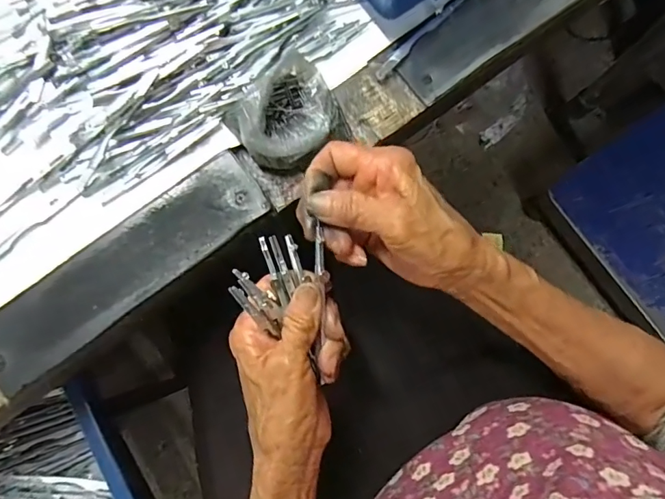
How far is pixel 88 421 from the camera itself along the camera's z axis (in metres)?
0.408

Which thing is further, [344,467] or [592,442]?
[344,467]

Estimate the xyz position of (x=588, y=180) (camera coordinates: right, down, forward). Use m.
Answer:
(0.565, -0.153, 1.052)

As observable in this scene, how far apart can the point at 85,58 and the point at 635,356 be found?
424 mm

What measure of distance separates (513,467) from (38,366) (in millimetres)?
299

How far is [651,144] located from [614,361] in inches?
35.84

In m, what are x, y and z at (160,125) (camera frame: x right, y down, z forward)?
(-0.128, -0.092, 0.344)

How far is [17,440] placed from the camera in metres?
0.440

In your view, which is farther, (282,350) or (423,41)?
(423,41)

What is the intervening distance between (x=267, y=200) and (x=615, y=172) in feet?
3.144

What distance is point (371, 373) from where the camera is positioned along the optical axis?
0.462 meters

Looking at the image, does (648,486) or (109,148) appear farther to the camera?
(109,148)

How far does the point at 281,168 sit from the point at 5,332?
0.214 meters

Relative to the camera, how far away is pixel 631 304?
929 mm

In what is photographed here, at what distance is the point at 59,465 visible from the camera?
0.437m

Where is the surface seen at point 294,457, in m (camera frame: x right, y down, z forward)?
(-0.021, 0.115, 0.260)

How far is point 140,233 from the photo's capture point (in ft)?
1.062

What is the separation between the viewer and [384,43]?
0.371 metres

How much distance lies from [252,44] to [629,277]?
90.0 centimetres

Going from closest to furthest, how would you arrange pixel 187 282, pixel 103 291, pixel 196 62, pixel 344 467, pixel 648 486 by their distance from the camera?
1. pixel 648 486
2. pixel 103 291
3. pixel 196 62
4. pixel 344 467
5. pixel 187 282

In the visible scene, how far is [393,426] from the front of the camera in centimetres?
44.7

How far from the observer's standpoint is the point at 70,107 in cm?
33.9

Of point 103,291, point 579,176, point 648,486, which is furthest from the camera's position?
point 579,176
